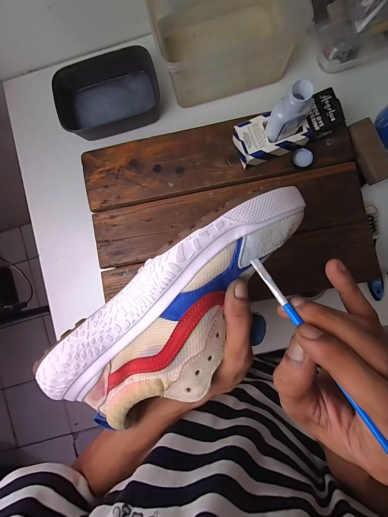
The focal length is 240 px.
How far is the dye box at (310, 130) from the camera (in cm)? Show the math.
Opposite edges: (236, 149), (342, 107)
Physical size ≈ 16.4 cm
Apparent size = sqrt((342 - 236)^2 + (149 - 107)^2) = 114 px
Depth = focal length * physical size / apparent size = 240 * 16.4 / 114 = 34.5 cm
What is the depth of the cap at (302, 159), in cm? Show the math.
Opposite edges: (292, 157), (313, 157)
Physical size ≈ 3.1 cm
Apparent size = 313 - 292 = 21 px
Depth = focal length * physical size / apparent size = 240 * 3.1 / 21 = 35.4 cm
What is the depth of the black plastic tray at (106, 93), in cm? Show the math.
Opposite edges: (55, 110), (157, 79)
Physical size ≈ 17.9 cm
Apparent size = sqrt((157 - 55)^2 + (110 - 79)^2) = 107 px
Depth = focal length * physical size / apparent size = 240 * 17.9 / 107 = 40.1 cm
